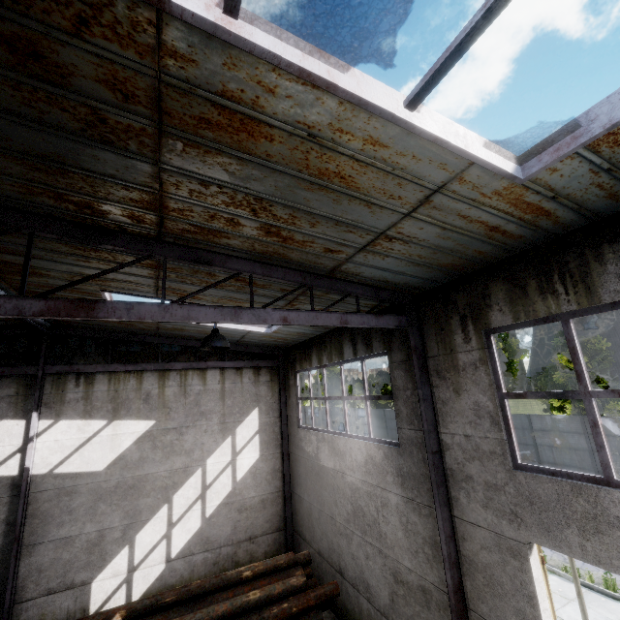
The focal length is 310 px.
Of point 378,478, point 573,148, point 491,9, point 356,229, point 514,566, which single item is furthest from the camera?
point 378,478

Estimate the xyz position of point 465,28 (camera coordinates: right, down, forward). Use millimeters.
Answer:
(1005, -1819, 2004)

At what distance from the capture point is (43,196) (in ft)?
11.8

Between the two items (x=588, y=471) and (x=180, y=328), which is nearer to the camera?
(x=180, y=328)

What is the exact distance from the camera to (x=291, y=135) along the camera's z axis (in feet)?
8.86

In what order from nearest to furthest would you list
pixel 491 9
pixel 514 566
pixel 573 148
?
pixel 491 9 < pixel 573 148 < pixel 514 566

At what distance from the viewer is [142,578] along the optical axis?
31.1 ft

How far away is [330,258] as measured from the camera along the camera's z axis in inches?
194

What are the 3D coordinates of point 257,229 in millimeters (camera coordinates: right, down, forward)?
(-709, -1087, 4164)

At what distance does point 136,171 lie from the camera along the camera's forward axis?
318 cm

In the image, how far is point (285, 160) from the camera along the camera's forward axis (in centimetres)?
298

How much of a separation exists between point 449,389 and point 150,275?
5893 mm

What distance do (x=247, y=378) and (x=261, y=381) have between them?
1.88 ft

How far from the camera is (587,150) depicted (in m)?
2.78

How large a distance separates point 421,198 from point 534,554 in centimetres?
513

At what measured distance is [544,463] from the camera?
19031 millimetres

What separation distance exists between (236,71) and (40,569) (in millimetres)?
13004

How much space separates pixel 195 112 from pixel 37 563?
12507 mm

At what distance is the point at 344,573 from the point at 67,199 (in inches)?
407

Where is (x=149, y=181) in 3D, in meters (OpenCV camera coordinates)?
(-1.71, -1.37, 3.31)

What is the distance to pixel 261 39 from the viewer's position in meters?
2.01

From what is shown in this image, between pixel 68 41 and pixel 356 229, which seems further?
pixel 356 229

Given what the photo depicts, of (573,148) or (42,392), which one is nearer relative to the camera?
(573,148)
